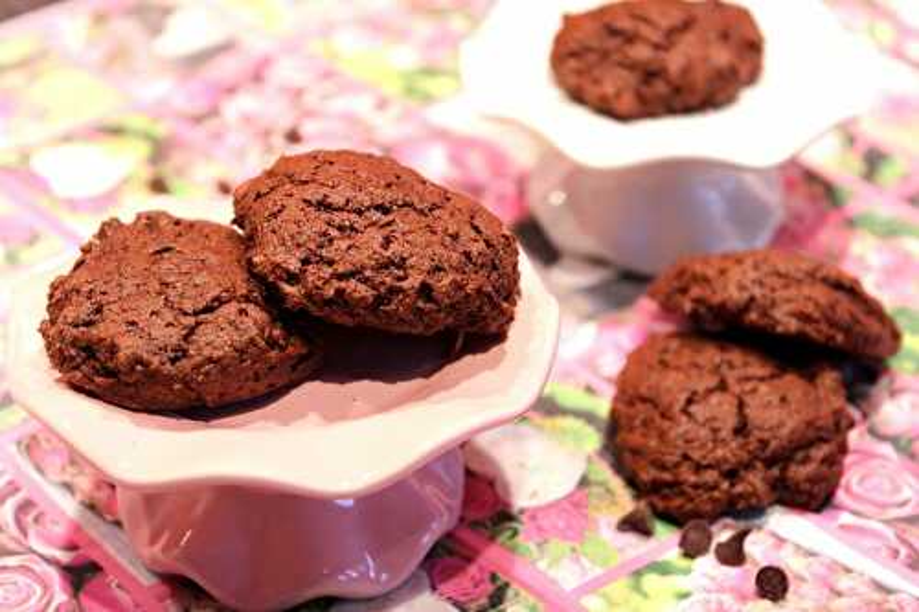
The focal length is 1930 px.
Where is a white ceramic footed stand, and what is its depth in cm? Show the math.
Position in the image: (655, 208)
Endpoints: (532, 208), (782, 210)
Span in pixels = √((782 - 532)² + (210 - 208)²) = 250 px
Real span ≈ 7.5 cm
Depth = focal length × real span / span in pixels = 1930 × 7.5 / 250 = 57.9 cm
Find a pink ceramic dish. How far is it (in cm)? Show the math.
Position in the image: (311, 416)
Endpoints: (35, 416), (537, 394)
Span in pixels = √((537 - 35)² + (416 - 394)²) = 502 px
Real span ≈ 10.8 cm
Depth = focal length × real span / span in pixels = 1930 × 10.8 / 502 = 41.5 cm
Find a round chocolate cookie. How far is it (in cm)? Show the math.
Position in the image: (375, 247)
Endpoints: (236, 199), (515, 291)
Span in pixels = √((515 - 236)² + (291 - 199)²) = 294 px
Real span ≈ 6.5 cm
Depth = focal length × real span / span in pixels = 1930 × 6.5 / 294 = 42.7 cm
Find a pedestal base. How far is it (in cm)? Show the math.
Position in the image: (294, 537)
Endpoints: (133, 544), (456, 519)
Span in pixels = √((456 - 133)² + (544 - 519)²) = 324 px
Real span ≈ 7.8 cm
Depth = focal length × real span / span in pixels = 1930 × 7.8 / 324 = 46.5 cm
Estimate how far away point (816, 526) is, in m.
0.50
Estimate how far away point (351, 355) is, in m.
0.44
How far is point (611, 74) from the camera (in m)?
0.56
